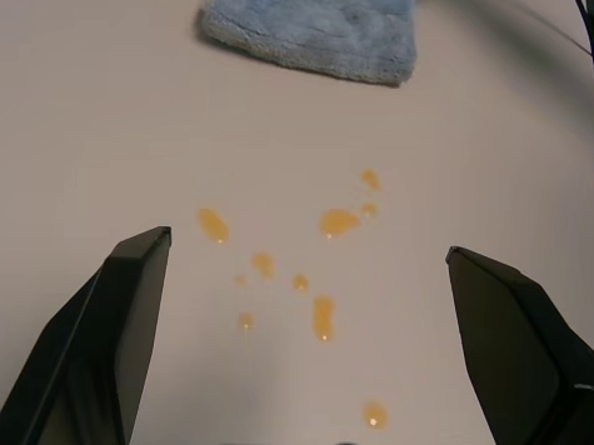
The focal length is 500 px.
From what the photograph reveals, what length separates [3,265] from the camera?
22.9 centimetres

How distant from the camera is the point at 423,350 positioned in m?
0.261

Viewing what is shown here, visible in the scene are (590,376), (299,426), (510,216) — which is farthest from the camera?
(510,216)

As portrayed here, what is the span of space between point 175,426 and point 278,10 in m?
0.279

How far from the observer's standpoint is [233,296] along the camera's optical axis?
0.824 feet

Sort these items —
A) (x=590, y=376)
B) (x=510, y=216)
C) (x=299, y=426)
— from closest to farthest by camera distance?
(x=590, y=376) → (x=299, y=426) → (x=510, y=216)

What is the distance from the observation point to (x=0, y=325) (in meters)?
0.215

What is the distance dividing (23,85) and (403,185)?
24.1 centimetres

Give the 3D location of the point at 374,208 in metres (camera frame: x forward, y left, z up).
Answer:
(0.304, -0.047, 0.009)

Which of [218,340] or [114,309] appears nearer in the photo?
[114,309]

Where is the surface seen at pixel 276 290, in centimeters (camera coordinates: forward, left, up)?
(26.0, 1.1, -3.6)

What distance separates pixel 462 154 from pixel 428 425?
7.37 inches

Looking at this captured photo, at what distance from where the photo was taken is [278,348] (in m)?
0.243

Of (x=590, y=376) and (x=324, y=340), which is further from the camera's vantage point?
(x=324, y=340)

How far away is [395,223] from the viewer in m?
0.301

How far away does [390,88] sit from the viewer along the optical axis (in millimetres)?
366

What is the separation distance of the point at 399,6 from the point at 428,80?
0.059 m

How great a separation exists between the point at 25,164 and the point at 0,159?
13 millimetres

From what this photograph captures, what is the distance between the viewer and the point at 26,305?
0.222 meters

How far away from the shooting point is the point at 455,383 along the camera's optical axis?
0.256 m

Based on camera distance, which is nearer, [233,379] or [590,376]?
[590,376]

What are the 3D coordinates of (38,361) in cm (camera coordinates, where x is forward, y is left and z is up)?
(7.3, 4.0, -2.1)

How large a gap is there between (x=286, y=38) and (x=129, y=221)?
6.99 inches
